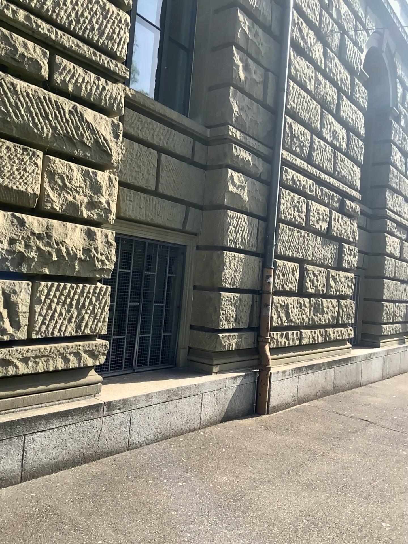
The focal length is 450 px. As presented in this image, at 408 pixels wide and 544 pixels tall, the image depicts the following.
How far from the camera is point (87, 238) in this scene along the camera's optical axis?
3928mm

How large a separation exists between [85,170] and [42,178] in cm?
43

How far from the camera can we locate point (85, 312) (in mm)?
3941

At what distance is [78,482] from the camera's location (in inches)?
134

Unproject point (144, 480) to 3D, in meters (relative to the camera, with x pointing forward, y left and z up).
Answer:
(3.56, 0.46, -1.68)

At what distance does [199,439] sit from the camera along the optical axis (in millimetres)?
4625

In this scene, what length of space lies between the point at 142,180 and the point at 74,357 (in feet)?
6.76

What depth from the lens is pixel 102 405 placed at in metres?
3.92

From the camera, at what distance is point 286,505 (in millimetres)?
3441

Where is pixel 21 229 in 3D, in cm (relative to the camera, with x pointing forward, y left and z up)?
(343, 137, 28)

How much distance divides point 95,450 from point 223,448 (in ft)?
4.07

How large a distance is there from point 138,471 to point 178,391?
1153 mm

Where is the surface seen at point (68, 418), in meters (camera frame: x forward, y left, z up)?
(3.66, 1.09, -1.23)

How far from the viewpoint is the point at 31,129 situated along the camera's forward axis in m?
3.48

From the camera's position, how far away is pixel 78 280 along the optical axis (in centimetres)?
388

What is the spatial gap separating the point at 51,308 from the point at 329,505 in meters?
2.68

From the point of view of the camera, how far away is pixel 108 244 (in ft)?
13.5
